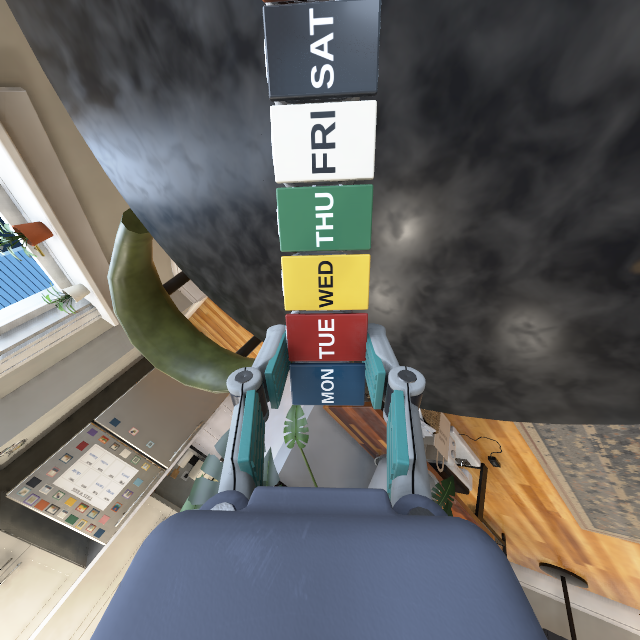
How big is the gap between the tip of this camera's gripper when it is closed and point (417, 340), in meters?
0.28

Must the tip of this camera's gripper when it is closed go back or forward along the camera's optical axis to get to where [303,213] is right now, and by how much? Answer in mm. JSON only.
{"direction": "back", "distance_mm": 28}

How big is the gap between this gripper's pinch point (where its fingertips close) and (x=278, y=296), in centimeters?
33.5

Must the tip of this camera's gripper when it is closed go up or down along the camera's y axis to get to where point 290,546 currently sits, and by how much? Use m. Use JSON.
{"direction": "down", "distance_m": 0.021}

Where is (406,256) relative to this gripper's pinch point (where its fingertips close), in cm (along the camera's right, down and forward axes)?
(10.6, -10.0, 15.7)

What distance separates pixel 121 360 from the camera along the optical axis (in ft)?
5.32

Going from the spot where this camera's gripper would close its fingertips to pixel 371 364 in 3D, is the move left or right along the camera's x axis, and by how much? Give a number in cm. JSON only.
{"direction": "right", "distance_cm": 2.2}

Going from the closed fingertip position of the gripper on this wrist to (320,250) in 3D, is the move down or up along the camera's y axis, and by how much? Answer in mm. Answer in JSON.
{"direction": "up", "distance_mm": 53}

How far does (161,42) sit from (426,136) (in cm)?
31.3

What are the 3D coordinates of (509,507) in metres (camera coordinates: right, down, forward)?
(1.743, 1.725, 2.125)

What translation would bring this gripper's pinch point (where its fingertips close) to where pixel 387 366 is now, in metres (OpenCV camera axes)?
(0.028, 0.002, -0.028)

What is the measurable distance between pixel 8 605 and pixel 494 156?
3.14 metres

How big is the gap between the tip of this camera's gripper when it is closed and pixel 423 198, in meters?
0.21

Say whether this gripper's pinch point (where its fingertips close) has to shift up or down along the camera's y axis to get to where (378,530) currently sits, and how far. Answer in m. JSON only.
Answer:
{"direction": "down", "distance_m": 0.020}

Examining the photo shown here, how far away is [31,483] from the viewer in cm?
157.9

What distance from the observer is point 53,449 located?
217.2 cm

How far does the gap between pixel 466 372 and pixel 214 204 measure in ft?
1.60

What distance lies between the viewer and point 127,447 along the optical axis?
1.94m

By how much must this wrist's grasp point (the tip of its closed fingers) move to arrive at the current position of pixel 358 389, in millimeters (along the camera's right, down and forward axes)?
(19, 21, 0)

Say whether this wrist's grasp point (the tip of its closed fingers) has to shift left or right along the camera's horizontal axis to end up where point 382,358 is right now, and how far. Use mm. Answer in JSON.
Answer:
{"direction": "right", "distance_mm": 26}
